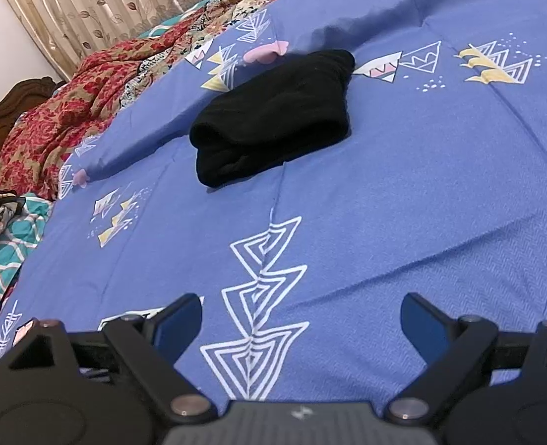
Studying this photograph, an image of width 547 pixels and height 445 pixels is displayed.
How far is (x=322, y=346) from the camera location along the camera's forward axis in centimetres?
23.5

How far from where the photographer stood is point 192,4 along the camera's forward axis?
1.28 m

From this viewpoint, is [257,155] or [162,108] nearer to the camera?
[257,155]

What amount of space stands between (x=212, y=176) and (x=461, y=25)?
441 millimetres

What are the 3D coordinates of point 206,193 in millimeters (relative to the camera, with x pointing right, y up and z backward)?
(-93, 39, -502)

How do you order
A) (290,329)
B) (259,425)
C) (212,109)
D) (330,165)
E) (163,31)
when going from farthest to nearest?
(163,31) > (212,109) > (330,165) > (290,329) > (259,425)

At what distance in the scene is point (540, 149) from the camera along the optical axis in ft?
0.77

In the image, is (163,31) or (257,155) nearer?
(257,155)

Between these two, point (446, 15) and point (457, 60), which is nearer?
point (457, 60)

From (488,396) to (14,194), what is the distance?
1099mm

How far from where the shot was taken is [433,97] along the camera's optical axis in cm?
37.0

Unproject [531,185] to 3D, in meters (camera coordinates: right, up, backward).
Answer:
(0.186, 0.025, -0.220)

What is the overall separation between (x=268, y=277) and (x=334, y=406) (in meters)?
0.26

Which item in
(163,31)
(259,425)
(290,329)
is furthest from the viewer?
(163,31)

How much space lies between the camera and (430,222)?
25.7 centimetres

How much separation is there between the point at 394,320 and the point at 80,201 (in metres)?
0.83

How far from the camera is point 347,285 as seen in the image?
26.2 cm

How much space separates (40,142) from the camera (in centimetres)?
96.0

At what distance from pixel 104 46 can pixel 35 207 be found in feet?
3.01

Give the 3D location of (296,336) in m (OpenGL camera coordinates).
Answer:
(0.015, -0.081, -0.253)

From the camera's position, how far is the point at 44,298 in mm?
561

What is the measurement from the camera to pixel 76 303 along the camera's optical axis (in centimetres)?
47.7

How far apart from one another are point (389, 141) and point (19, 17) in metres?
1.81
